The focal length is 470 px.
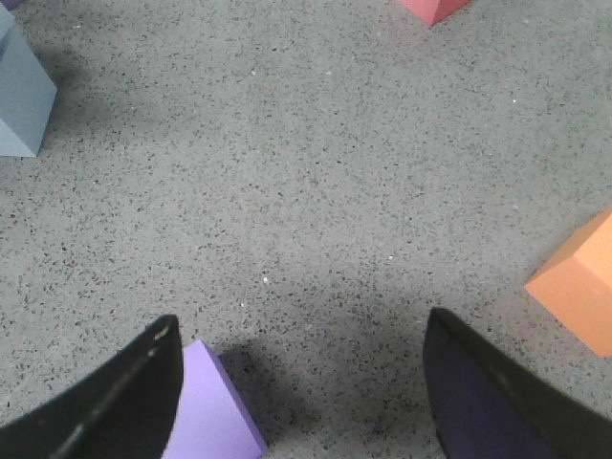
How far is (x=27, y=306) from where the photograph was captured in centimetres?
29.3

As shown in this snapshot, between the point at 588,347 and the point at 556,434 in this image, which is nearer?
the point at 556,434

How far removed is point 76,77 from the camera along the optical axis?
0.364 metres

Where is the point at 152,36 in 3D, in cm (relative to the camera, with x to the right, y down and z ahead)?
(-12.2, -14.7, 38.3)

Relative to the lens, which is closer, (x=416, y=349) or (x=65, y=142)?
(x=416, y=349)

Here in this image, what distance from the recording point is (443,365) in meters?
0.102

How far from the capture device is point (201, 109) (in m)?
0.356

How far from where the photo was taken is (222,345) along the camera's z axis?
286 millimetres

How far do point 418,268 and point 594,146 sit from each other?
0.171 m

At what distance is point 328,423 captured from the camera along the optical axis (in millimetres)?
271

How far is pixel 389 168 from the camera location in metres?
0.341

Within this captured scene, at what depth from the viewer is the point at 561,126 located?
36.1cm

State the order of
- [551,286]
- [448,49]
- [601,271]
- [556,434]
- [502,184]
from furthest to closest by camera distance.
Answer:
[448,49]
[502,184]
[551,286]
[601,271]
[556,434]

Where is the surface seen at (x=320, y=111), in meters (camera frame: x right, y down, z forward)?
(0.014, -0.082, 0.359)

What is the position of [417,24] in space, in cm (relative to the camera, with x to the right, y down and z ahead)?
(9.6, -16.3, 39.9)

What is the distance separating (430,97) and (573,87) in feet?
0.378

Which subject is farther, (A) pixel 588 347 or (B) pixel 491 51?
(B) pixel 491 51

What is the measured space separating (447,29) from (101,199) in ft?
1.001

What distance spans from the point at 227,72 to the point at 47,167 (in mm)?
149

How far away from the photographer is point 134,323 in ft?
0.952

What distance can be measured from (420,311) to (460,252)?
5.0 centimetres

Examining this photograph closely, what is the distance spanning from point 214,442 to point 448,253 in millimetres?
188

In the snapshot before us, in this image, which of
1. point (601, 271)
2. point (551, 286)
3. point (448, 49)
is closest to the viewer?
point (601, 271)
